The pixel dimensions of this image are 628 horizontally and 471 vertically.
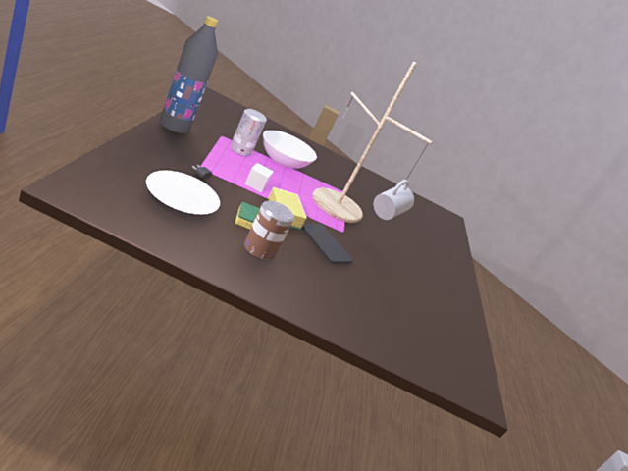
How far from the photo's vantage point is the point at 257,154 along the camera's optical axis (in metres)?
1.648

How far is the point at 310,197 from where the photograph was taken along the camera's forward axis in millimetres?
1560

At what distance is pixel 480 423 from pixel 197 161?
0.910 metres

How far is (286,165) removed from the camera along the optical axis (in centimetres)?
163.2

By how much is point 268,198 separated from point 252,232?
0.269 m

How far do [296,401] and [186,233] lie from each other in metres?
1.041

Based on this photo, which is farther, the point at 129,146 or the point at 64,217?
the point at 129,146

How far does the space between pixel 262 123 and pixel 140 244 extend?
24.74 inches

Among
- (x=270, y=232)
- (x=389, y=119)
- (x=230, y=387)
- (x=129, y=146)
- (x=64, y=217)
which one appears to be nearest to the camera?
(x=64, y=217)

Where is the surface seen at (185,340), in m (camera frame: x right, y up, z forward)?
(-0.459, -0.374, 1.983)

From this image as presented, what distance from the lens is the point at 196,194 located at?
1.283 metres

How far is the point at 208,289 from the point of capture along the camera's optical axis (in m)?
1.053

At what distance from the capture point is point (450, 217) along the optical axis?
6.389ft

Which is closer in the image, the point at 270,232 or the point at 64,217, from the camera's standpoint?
the point at 64,217

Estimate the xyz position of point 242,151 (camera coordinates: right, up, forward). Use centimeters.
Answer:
(-20.3, 23.9, 157.6)

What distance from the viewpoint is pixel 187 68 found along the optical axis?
1442 millimetres

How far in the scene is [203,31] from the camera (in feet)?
4.656

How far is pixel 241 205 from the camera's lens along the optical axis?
1294mm

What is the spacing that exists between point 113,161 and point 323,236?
1.717 ft

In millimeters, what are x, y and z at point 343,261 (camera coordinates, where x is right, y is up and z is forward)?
(71, -62, 1326)

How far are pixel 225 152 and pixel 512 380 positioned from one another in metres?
1.950

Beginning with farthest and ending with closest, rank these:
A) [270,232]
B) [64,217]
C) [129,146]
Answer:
[129,146] → [270,232] → [64,217]
